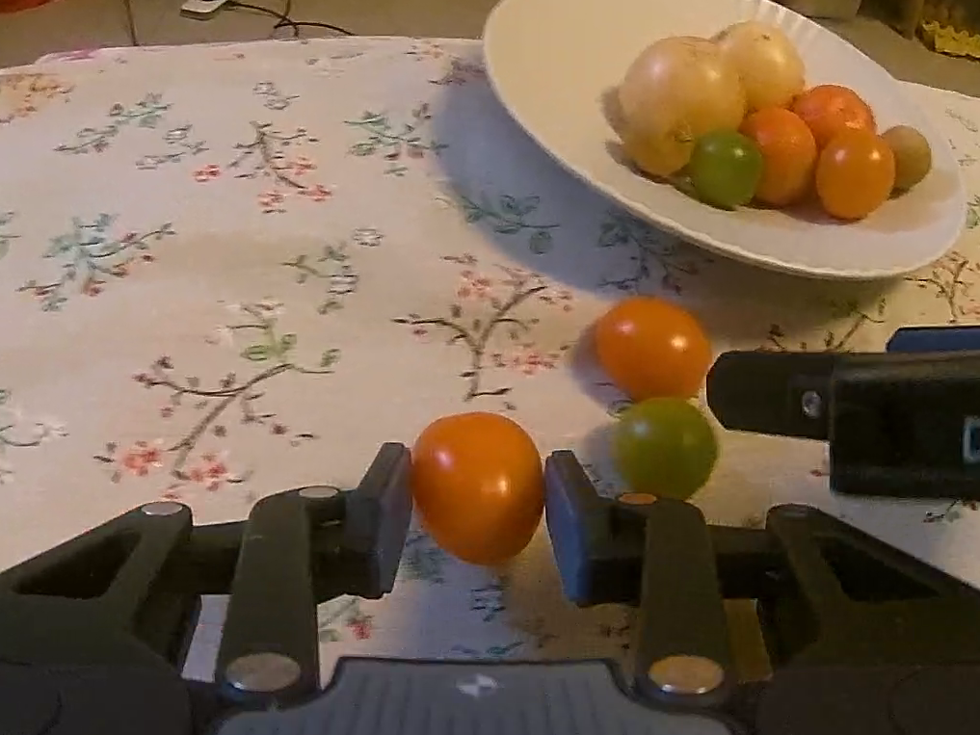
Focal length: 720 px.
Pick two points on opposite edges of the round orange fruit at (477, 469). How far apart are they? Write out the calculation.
Real span ≈ 3.4 cm
Edge pixels: (477, 411), (477, 565)
Apparent span = 565 - 411 = 154 px
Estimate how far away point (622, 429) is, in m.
0.187
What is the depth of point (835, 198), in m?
0.244
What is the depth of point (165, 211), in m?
0.237
